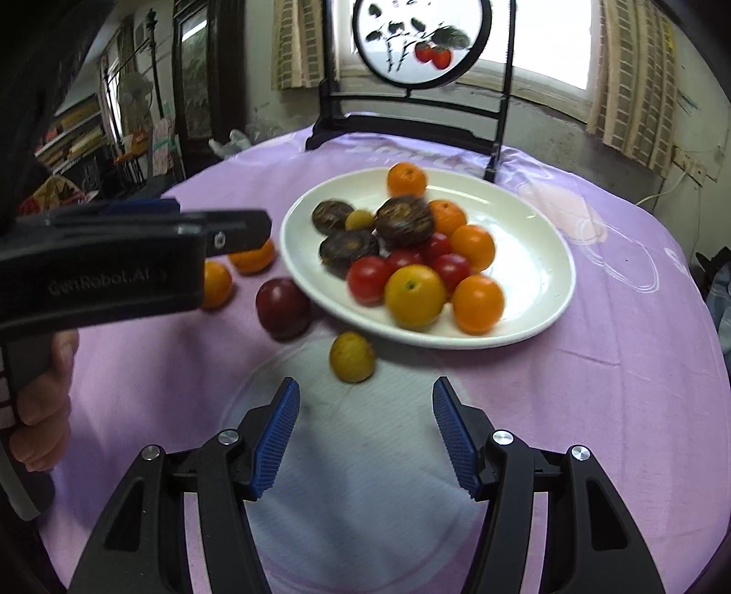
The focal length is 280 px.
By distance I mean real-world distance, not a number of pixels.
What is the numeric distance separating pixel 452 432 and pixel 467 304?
9.0 centimetres

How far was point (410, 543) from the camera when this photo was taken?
0.336 ft

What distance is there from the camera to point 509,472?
0.059 m

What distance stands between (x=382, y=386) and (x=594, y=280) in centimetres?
25.2

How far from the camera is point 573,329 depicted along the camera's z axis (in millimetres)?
187

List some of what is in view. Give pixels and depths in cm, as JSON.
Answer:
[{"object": "small yellow fruit", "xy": [352, 357], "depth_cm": 15.4}]

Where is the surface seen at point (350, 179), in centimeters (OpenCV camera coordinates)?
(-1.8, -14.8, 29.1)

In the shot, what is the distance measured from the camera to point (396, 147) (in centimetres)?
45.2

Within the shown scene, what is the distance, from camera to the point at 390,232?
18.7 cm

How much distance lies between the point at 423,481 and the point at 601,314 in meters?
0.219

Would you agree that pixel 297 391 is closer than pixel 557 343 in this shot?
Yes

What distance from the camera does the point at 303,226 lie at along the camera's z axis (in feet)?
0.790

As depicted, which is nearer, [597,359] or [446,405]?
[446,405]

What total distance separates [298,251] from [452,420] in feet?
0.559

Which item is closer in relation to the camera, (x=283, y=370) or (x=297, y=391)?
(x=297, y=391)

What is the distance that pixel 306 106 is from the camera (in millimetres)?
1078

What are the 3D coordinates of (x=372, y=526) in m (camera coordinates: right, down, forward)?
(0.003, 0.106, 0.109)

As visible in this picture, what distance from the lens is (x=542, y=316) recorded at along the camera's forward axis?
159 millimetres
